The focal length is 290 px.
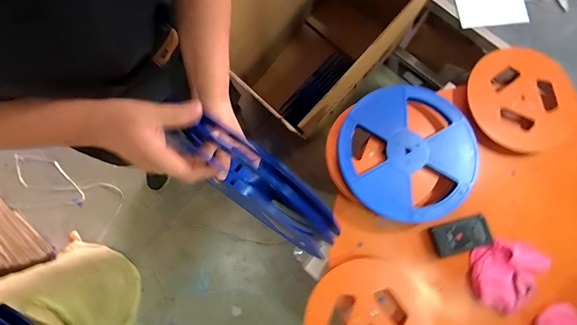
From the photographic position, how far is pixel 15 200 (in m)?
1.12

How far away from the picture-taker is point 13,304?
64.2cm

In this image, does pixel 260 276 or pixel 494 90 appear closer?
pixel 494 90

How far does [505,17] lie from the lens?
2.975ft

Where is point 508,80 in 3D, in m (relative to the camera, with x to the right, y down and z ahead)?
(0.592, -0.220, 0.771)

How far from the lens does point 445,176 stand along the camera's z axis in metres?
0.66

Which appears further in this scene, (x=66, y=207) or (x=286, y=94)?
(x=286, y=94)

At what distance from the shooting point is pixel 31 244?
1048 mm

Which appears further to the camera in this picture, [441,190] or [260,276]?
[260,276]

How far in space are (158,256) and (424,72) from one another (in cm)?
129.5

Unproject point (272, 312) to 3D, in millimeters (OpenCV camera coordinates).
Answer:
(-59, 554, 1062)

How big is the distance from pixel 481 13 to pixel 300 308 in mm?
1202

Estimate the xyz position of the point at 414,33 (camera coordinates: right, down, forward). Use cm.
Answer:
(51.2, -52.2, 116.4)

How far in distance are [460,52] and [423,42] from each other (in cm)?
15.2

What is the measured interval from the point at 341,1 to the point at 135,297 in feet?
4.20

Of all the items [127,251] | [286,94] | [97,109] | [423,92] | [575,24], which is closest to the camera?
[97,109]

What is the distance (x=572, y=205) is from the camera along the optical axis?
0.67 meters

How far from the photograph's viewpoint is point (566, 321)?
0.61 metres

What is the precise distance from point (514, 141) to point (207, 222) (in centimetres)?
103.5

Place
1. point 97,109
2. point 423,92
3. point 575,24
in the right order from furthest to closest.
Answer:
point 575,24 > point 423,92 > point 97,109

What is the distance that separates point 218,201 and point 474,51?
44.07 inches

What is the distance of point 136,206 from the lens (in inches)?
45.40

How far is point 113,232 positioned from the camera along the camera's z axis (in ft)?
3.72
